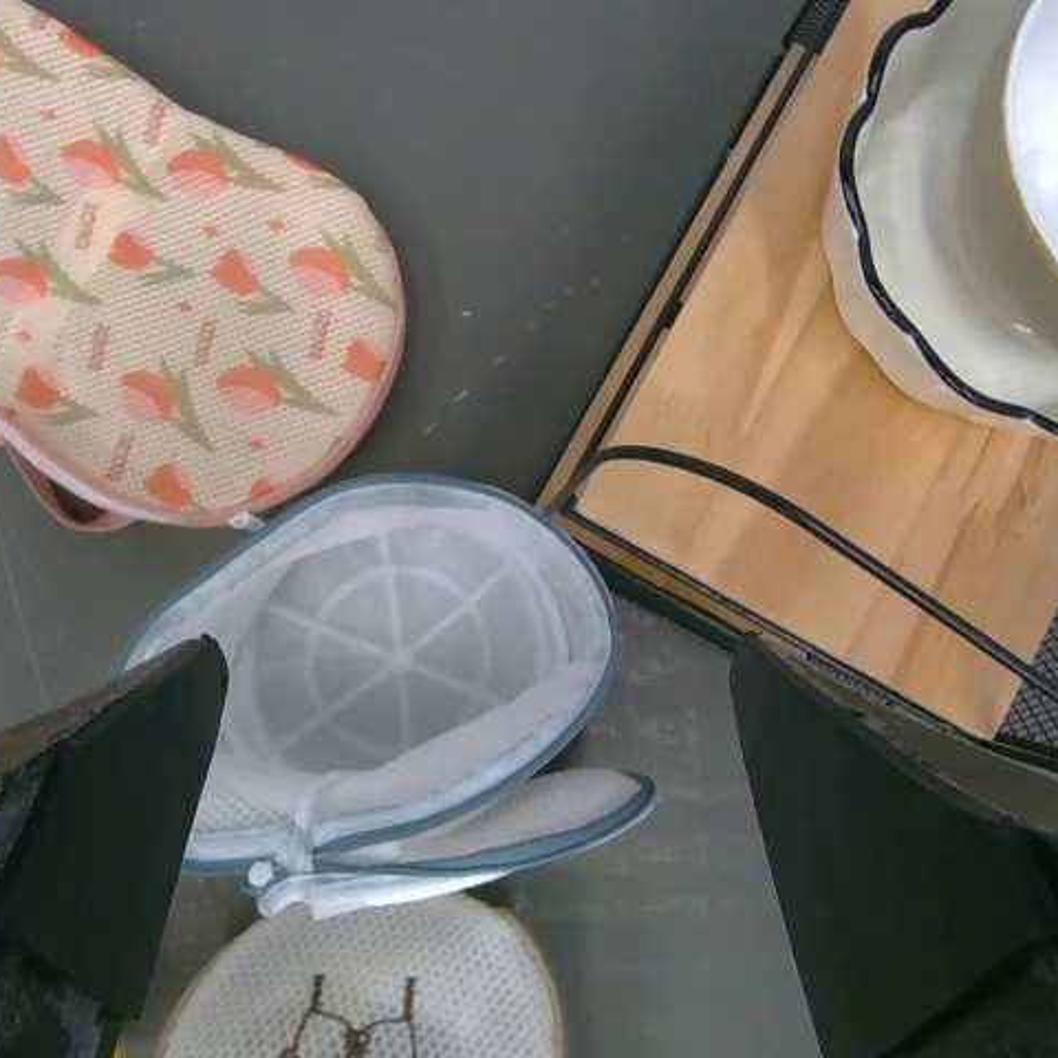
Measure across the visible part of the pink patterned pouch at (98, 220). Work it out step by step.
Physical span ≈ 22.6 cm
Edge pixels: (98, 49), (98, 527)
Span in pixels = 527 − 49 = 478 px
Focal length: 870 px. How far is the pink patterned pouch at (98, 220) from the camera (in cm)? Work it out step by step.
Depth = focal length × physical span ÷ span in pixels = 870 × 22.6 ÷ 478 = 41.1 cm
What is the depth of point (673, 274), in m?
0.44
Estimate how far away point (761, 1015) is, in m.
0.42
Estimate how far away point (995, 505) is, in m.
0.28
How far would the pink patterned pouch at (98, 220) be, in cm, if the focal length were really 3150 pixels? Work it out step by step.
Depth = focal length × physical span ÷ span in pixels = 3150 × 22.6 ÷ 478 = 148.9 cm
